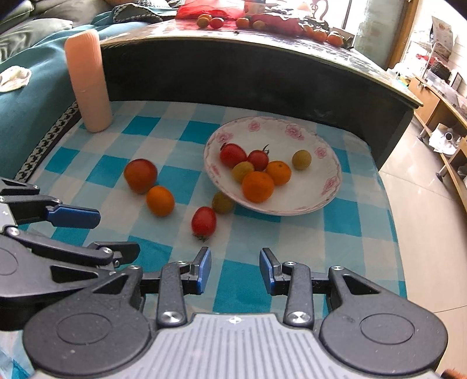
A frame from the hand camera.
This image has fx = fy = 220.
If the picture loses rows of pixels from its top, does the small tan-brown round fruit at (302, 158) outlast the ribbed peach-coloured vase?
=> yes
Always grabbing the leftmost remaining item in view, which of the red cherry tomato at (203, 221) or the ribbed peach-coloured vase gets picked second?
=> the red cherry tomato
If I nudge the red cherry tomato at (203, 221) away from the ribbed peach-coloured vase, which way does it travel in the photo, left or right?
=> right
